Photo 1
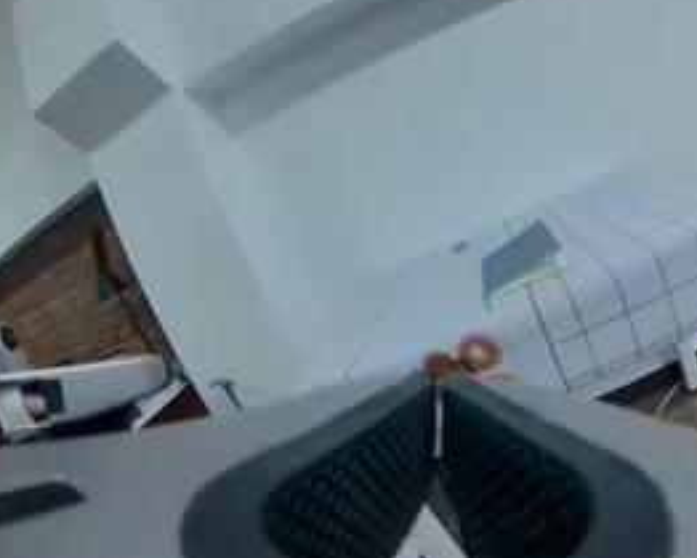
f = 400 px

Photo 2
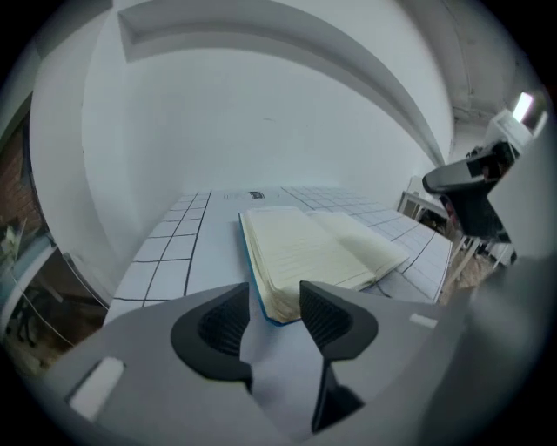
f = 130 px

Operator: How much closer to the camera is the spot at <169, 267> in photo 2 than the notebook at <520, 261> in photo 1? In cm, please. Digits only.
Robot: 50.4
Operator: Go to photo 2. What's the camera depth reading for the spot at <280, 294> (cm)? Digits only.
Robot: 11.7
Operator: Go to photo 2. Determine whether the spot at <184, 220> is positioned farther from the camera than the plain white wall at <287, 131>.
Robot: no
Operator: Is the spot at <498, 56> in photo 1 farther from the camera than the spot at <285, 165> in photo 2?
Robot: yes
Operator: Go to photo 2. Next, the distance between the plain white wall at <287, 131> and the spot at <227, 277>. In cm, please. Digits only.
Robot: 55.8
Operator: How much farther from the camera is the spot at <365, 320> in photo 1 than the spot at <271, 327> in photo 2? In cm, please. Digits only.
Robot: 76.3
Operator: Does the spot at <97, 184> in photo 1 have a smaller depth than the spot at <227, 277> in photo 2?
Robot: no
